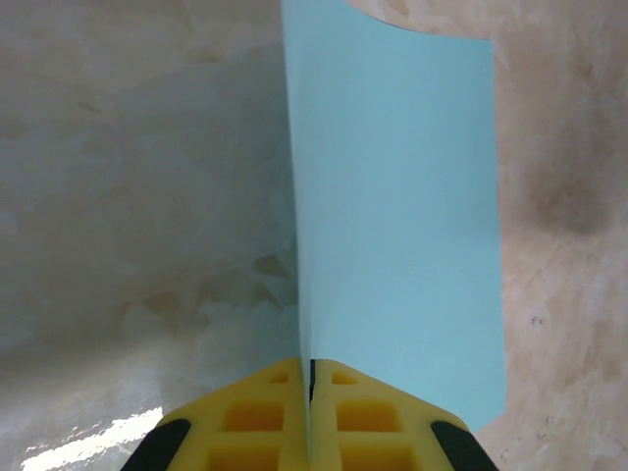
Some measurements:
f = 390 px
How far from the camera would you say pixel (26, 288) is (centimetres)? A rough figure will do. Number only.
10

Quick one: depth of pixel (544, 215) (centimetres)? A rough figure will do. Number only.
22

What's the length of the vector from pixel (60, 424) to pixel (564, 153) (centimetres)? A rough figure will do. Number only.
27

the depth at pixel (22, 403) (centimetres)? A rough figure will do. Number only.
10

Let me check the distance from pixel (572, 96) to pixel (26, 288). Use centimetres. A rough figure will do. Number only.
28

